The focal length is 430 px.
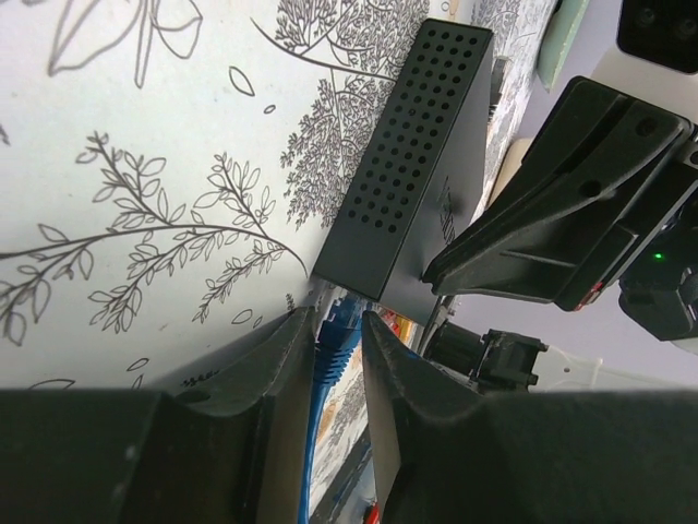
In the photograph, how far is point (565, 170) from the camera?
0.199 metres

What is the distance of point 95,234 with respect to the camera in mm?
65

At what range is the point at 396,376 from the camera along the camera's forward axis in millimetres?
86

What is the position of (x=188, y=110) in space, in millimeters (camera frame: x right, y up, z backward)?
(-26, 26, -72)

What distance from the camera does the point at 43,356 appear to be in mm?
64

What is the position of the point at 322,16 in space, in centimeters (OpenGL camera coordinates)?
(-0.4, 5.6, -9.5)

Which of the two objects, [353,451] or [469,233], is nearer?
[469,233]

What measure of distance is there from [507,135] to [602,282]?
38.9 centimetres

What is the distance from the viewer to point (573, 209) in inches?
7.37

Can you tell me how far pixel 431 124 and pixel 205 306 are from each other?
9.7 centimetres

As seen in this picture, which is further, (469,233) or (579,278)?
(579,278)

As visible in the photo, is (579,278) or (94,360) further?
(579,278)

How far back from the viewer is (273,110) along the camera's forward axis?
0.303 ft

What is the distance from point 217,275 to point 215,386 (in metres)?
0.027

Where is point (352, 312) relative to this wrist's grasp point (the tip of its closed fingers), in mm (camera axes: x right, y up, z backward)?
(6, 0, -17)

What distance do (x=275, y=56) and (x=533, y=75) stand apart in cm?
60.3

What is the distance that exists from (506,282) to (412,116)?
4.22 inches

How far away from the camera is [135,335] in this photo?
0.264ft

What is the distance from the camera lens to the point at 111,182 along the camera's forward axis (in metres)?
0.064

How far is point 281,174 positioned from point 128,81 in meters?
0.048

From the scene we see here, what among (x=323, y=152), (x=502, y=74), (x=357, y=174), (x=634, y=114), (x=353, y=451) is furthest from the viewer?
(x=353, y=451)

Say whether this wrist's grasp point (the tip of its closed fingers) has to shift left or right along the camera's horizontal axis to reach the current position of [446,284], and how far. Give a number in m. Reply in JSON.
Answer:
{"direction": "right", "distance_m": 0.049}

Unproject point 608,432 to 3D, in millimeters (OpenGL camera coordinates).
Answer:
(20, -12, -31)

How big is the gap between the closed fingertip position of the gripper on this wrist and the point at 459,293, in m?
0.077

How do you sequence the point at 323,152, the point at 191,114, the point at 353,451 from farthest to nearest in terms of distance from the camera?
1. the point at 353,451
2. the point at 323,152
3. the point at 191,114

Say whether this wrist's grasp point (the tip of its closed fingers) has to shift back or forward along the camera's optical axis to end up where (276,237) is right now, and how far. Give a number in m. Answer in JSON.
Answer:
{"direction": "back", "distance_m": 0.035}

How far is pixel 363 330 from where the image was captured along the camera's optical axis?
0.124 metres
